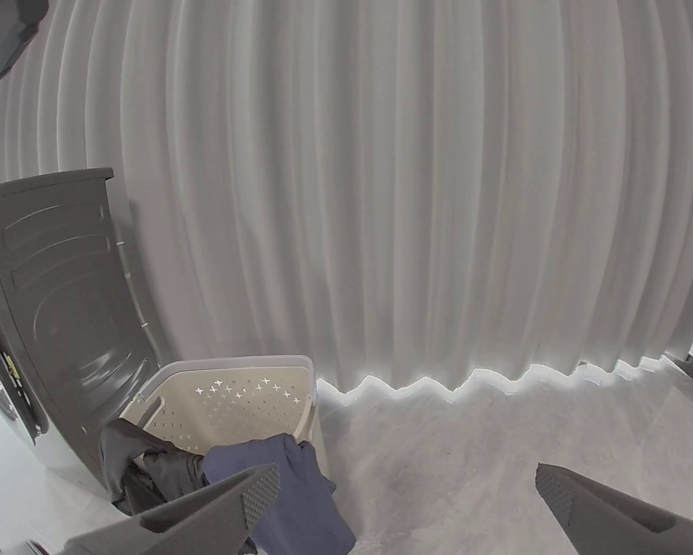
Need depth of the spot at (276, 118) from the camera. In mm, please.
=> 717
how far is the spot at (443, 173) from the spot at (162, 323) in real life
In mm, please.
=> 1028
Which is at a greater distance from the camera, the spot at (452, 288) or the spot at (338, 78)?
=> spot at (452, 288)
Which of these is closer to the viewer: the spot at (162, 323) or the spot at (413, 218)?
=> spot at (413, 218)
